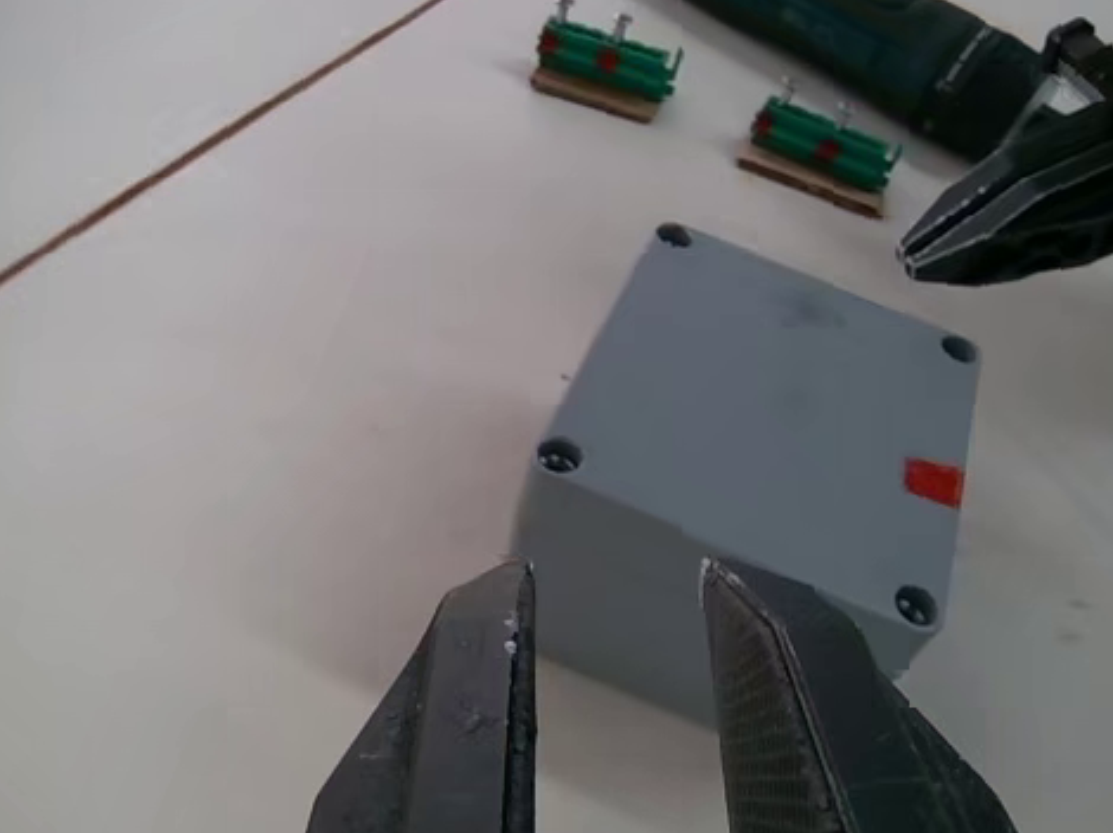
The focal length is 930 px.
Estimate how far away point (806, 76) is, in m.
0.341
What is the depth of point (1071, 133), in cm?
22.3
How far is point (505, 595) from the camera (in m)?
0.085
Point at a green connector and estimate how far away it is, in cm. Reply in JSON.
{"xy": [853, 157], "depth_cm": 29.6}
